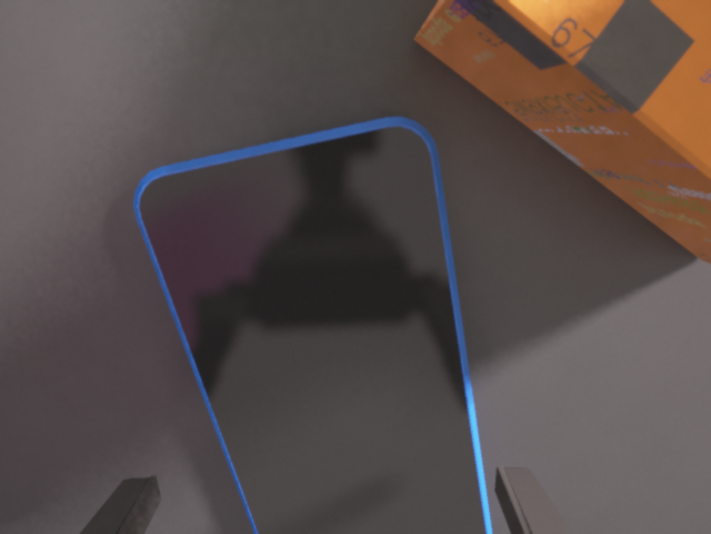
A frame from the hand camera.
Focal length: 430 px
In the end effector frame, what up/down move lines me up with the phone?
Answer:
up 0.035 metres
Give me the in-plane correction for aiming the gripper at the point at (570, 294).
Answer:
right 0.066 metres, up 0.040 metres
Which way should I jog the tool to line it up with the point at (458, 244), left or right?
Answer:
right
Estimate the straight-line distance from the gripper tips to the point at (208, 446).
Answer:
0.044 metres
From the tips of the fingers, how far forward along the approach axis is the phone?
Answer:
0.015 metres
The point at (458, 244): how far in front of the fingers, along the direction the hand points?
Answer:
0.024 metres
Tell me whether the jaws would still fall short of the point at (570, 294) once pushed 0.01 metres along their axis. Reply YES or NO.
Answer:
YES
